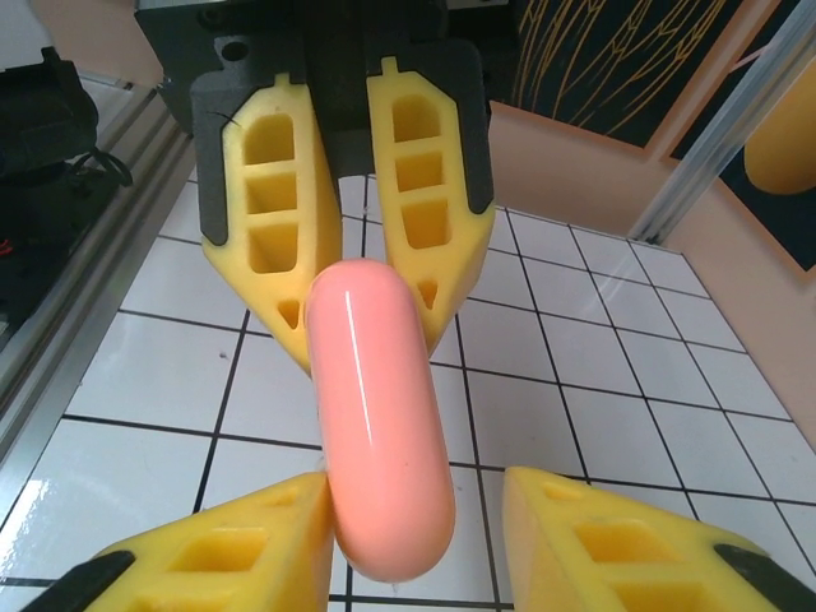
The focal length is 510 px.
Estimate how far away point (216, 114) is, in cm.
11.2
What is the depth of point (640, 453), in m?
0.461
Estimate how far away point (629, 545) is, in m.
0.070
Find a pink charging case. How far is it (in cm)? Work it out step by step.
Position in the image: (376, 421)
Opposite edges: (344, 260), (406, 580)
Size in the image = √((406 − 344)² + (580 − 260)²) = 326 px
Actual size ≈ 5.7 cm
Distance from the camera = focal length × actual size / size in the image = 510 × 5.7 / 326 = 8.9 cm
